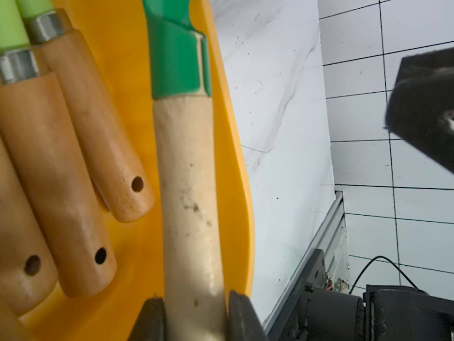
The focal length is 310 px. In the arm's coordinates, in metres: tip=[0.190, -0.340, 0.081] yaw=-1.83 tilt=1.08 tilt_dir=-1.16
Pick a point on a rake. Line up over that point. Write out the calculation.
Rake: pixel (187, 192)
Going straight down, the gripper lands at: (106, 283)
Offset right in the image ≈ -0.020 m, after correcting for the viewing angle (in raw pixels, the point is right of the landing spot)
Offset up in the image ≈ 0.034 m
Image right, in the arm's axes = (cos(yaw), sin(yaw)) = (cos(-1.83), sin(-1.83)) = (-0.256, -0.967)
Image up, in the arm's axes = (-sin(yaw), cos(yaw)) = (0.967, -0.256)
Move = offset right · image right + offset up · image up = -0.020 · (-0.256, -0.967) + 0.034 · (0.967, -0.256) = (0.038, 0.011) m
New position = tip + move = (0.190, -0.340) + (0.038, 0.011) = (0.228, -0.329) m
Length of the move = √(0.038² + 0.011²) = 0.040 m
Already lined up (within 0.02 m)? 0.040 ≥ 0.02, so no
